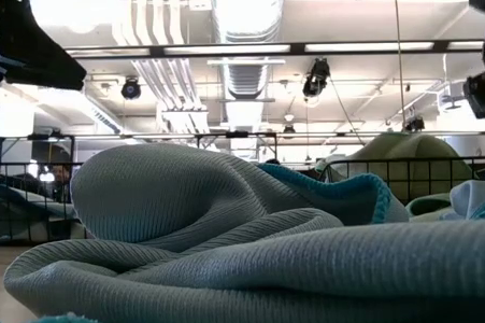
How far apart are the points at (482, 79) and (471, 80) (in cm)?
1.2
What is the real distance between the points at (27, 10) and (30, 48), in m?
0.03
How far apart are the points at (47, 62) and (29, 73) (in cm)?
5.6
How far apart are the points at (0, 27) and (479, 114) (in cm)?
45.0
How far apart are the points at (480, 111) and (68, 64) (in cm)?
40.9
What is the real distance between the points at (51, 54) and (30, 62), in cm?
2.1
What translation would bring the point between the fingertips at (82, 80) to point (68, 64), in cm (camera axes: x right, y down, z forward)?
-0.1, -0.7, -3.0
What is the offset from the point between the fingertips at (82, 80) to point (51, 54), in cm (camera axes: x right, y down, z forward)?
-1.2, -1.2, -4.1
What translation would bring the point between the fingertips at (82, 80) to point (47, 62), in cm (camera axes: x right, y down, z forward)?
-1.5, -0.4, -4.2
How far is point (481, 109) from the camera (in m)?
0.34
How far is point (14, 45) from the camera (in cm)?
31.0
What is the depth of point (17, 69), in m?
0.36
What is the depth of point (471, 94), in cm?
33.6
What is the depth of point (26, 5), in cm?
30.4
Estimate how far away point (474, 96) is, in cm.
33.2
